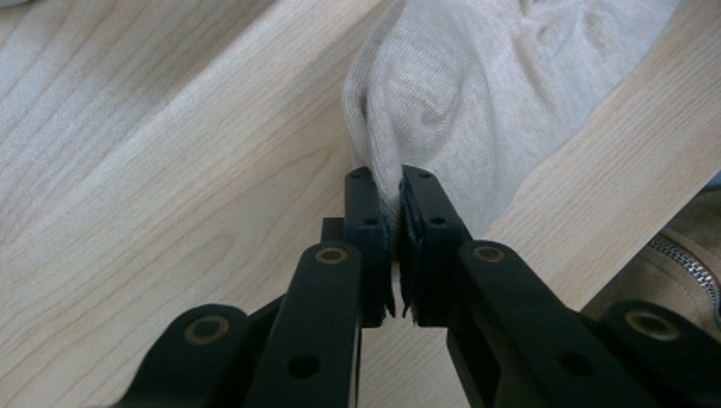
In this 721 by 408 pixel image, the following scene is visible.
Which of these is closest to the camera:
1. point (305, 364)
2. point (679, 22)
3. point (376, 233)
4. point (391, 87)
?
point (305, 364)

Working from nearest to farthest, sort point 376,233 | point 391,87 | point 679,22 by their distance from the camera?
point 376,233, point 391,87, point 679,22

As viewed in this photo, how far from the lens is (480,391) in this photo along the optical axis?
0.225ft

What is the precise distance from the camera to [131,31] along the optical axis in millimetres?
122

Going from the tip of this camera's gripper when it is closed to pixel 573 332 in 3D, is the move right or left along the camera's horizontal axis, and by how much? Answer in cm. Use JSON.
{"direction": "right", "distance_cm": 2.8}

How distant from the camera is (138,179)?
12.7 centimetres

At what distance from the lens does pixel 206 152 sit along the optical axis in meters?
0.13

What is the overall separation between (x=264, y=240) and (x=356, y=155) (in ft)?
0.15

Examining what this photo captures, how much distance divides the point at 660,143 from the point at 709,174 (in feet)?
0.10

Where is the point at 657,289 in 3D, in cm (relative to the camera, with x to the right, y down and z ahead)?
(15.5, 4.5, 19.1)

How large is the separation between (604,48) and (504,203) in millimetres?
68

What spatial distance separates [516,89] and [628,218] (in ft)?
0.27

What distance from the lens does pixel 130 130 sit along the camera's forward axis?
0.12 metres

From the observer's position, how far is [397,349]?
0.490ft

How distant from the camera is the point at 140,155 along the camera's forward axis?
12.6 centimetres

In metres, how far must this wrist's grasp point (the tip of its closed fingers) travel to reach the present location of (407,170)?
0.01

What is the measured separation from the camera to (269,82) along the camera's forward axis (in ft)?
0.43

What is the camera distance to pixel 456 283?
0.08 metres

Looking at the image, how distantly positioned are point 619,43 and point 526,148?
5.3 centimetres

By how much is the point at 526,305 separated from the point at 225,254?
106mm

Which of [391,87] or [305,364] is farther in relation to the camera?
[391,87]

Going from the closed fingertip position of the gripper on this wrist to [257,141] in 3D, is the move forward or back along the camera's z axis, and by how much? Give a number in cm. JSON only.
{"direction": "forward", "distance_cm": 2.5}

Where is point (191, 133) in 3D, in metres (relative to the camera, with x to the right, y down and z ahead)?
(-0.059, -0.025, 0.128)

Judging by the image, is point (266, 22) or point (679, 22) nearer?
point (266, 22)

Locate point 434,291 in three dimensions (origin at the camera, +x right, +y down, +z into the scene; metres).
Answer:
(0.017, 0.020, 0.085)

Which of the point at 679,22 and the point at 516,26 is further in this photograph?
the point at 679,22

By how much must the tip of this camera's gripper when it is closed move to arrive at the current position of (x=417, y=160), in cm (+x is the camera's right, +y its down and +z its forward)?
(1.4, -1.0, 1.7)
